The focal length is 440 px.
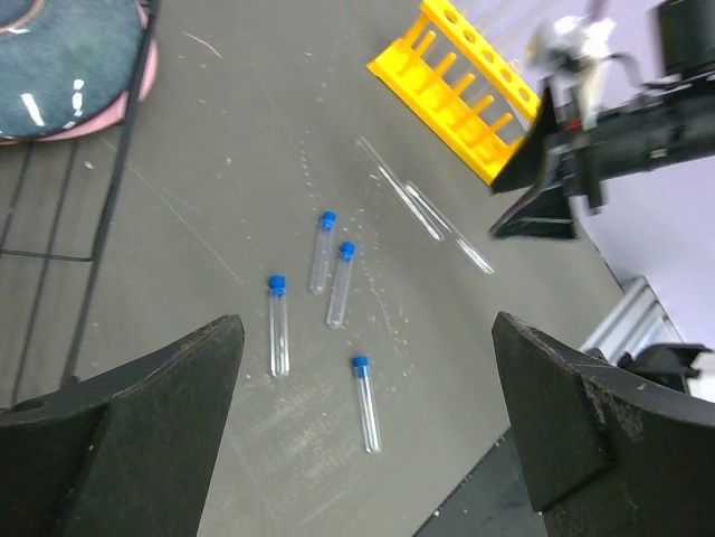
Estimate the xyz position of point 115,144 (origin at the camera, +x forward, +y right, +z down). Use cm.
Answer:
(36.0, -20.6, -10.3)

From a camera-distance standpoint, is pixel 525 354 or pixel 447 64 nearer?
pixel 525 354

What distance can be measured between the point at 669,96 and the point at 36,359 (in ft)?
1.605

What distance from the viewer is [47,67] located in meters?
0.293

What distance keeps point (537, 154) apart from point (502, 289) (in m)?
0.177

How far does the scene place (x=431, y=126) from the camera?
22.16 inches

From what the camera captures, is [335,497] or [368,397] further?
[368,397]

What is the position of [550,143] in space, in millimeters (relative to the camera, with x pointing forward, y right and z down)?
(340, 147, -98)

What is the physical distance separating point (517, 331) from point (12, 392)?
0.315 m

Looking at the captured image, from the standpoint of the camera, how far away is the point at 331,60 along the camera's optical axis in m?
0.517

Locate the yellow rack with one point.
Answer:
(464, 95)

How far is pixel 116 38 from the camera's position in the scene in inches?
12.89

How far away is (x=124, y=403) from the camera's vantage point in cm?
7.9

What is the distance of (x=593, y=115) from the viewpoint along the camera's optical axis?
1.135 feet

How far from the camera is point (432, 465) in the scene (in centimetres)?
40.8

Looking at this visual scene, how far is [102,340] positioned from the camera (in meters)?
0.310

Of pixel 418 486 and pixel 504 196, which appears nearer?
pixel 418 486

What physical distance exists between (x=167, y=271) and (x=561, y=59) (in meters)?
0.337
